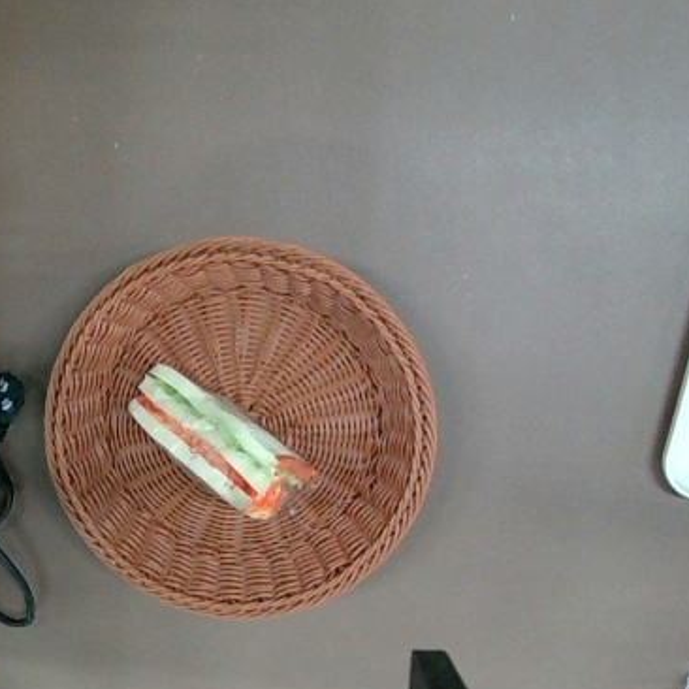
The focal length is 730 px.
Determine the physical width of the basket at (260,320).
0.290 m

